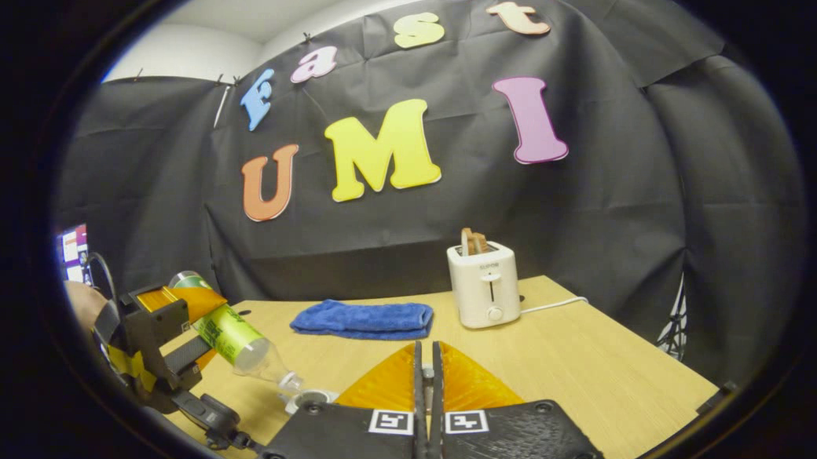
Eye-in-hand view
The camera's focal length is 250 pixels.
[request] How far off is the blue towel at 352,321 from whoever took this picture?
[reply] Estimated at 49.5 cm.
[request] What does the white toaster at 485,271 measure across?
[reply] roughly 12.4 cm
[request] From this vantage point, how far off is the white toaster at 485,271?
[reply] The camera is 43.9 cm from the white toaster at 485,271.
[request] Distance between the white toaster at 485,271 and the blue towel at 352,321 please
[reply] Just about 30.6 cm.
